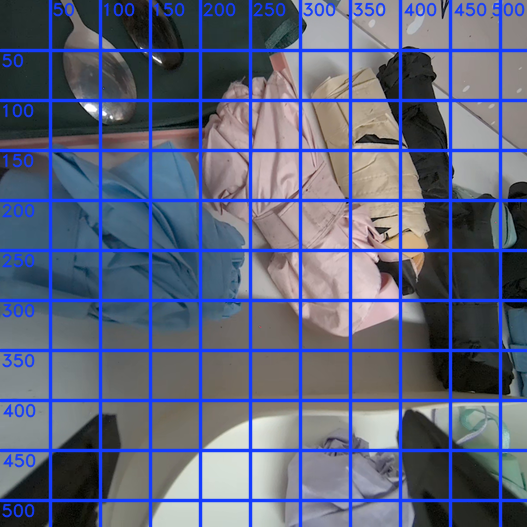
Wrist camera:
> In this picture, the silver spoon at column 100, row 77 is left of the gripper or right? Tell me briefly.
From what I can see, left.
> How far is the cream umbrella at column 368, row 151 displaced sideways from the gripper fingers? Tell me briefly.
About 4 inches right, I think.
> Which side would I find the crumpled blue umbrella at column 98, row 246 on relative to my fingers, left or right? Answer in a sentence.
Pretty sure it's left.
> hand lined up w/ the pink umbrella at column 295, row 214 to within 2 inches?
Yes
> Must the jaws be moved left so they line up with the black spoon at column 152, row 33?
Yes
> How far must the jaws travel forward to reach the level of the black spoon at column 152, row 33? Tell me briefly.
Around 7 inches forward.
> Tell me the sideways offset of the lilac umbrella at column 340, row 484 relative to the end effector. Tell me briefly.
2 inches right or so.
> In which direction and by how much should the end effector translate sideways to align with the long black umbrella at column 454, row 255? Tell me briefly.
7 inches right, more or less.
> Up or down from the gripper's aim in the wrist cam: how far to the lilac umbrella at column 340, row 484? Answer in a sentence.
Jog 4 inches down.
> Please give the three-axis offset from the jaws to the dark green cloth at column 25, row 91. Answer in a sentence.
It needs 5 inches left, 4 inches up and 5 inches forward.
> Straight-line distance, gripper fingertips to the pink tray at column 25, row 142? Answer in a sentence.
It measures 7 inches.
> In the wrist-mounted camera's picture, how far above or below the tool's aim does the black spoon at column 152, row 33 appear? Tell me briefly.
5 inches up relative to the gripper axis.
